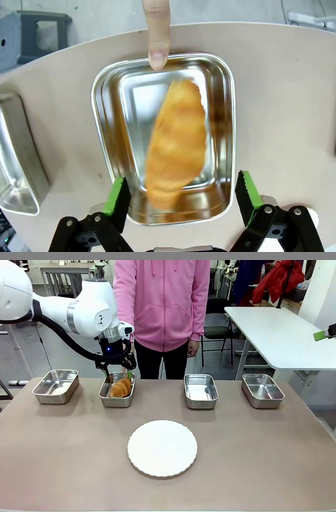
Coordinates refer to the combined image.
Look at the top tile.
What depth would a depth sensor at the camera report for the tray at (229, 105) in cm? 16.7 cm.
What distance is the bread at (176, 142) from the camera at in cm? 16.7 cm.
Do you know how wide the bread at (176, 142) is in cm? 5.3 cm.
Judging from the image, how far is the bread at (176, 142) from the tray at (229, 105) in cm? 6.0 cm.
